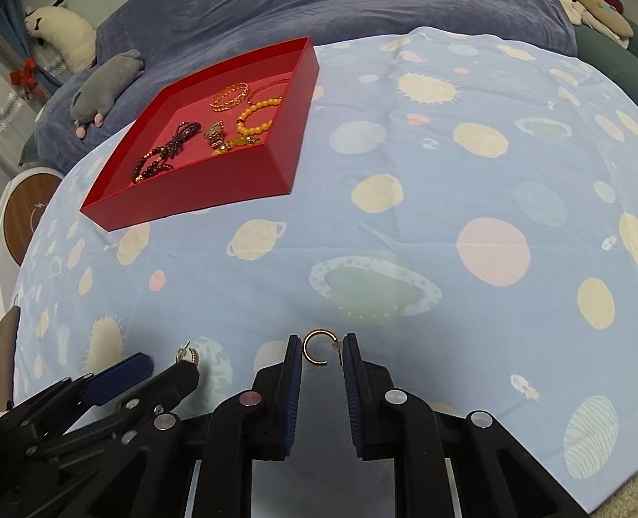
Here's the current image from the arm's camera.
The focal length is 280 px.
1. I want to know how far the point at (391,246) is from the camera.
Approximately 16.1 centimeters.
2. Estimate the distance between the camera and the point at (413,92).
Approximately 23.2 centimeters.
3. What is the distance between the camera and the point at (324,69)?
Approximately 30.3 centimeters.
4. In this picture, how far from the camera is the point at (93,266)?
Approximately 24.2 centimeters.
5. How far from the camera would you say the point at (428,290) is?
Approximately 14.2 centimeters.
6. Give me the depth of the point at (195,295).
Approximately 18.2 centimeters.
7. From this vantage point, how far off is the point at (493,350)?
Approximately 11.7 centimeters.
